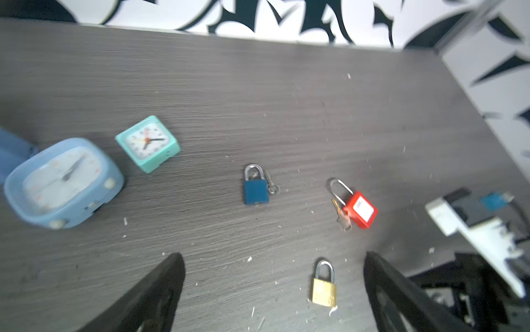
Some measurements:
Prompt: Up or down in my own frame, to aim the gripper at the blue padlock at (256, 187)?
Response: down

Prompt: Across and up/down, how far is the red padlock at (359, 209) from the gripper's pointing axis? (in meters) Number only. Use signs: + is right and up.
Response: (0.149, -0.122)

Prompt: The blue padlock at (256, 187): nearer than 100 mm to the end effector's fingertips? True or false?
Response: False.

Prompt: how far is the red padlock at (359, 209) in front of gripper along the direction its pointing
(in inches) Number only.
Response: 7.0

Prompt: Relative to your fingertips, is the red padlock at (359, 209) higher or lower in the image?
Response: Higher.

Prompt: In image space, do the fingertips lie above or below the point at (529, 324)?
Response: Above.

